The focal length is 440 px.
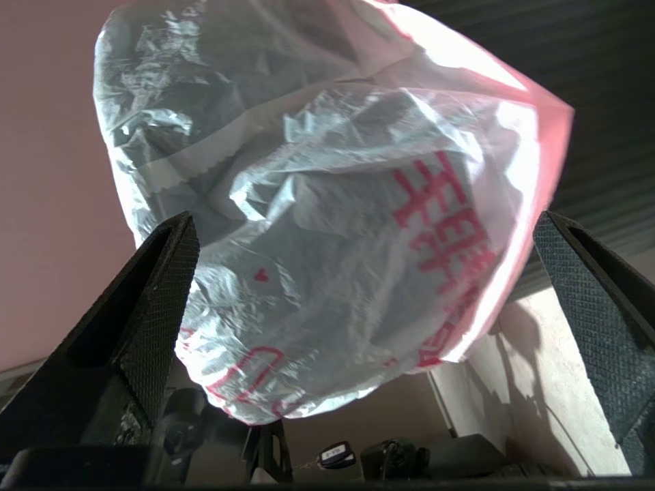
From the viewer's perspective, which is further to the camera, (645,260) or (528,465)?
(528,465)

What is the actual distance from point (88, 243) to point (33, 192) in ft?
0.41

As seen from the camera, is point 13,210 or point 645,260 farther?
point 13,210

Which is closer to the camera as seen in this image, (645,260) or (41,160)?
(645,260)

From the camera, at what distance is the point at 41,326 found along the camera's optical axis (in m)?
0.86

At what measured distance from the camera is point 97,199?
0.80 meters

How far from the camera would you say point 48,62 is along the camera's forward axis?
711 millimetres

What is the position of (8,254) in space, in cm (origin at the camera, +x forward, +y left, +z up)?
(80.3, 58.3, -1.7)

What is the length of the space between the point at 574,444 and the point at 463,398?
0.48 metres

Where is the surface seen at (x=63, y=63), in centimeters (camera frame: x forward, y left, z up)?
(71.4, 42.9, 29.7)

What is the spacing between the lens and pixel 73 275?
0.83 metres

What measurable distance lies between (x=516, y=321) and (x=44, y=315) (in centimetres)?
84.3

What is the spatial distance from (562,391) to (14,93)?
2.961 ft

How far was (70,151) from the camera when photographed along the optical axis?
76.1 cm

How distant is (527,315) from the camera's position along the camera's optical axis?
19.83 inches

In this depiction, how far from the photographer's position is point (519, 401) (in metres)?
0.60

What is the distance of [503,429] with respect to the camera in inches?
28.58
